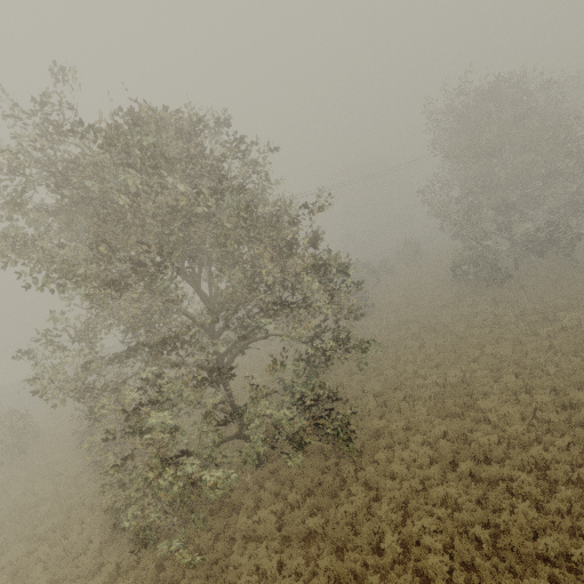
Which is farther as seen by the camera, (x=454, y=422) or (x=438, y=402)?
(x=438, y=402)

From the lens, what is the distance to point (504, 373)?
16.0m

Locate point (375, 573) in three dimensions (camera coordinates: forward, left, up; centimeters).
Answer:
(967, -229, -763)

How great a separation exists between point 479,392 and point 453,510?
6.06m

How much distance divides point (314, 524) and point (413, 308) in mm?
19801

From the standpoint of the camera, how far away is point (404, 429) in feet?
49.0

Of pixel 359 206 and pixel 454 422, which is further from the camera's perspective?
pixel 359 206

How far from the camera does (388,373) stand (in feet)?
63.0

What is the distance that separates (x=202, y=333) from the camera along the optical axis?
16.7 m

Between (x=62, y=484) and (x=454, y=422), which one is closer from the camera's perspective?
(x=454, y=422)

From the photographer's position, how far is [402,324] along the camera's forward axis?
25.5 meters

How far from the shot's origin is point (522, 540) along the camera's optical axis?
9.03m

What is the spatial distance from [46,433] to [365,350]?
22.9 meters

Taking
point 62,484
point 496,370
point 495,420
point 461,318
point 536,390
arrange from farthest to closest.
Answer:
point 461,318 → point 62,484 → point 496,370 → point 536,390 → point 495,420

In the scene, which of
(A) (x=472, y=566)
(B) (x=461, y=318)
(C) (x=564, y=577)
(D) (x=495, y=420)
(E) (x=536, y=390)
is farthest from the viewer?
(B) (x=461, y=318)

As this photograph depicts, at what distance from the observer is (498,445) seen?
12.5 metres

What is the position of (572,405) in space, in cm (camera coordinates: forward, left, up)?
(1323, -1074, -433)

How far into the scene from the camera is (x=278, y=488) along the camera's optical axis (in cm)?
1360

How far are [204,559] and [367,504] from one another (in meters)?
5.25

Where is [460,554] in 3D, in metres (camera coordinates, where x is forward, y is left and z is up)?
(9.21, -4.43, -6.90)

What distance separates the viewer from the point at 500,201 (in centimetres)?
2444

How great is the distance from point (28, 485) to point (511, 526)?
21270 mm
